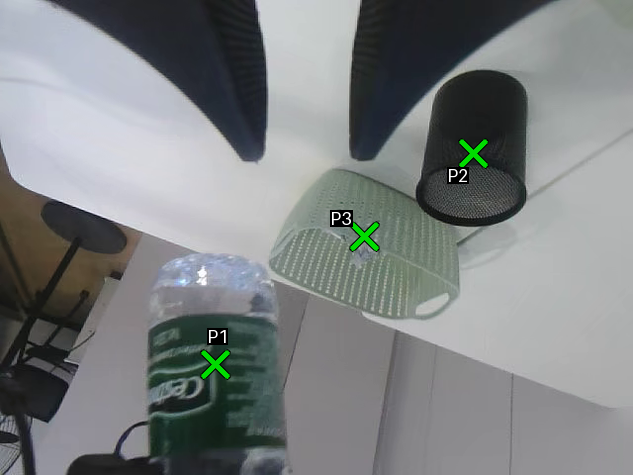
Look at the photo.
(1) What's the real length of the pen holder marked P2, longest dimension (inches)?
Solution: 5.2 in
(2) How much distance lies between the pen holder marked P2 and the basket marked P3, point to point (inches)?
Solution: 6.7 in
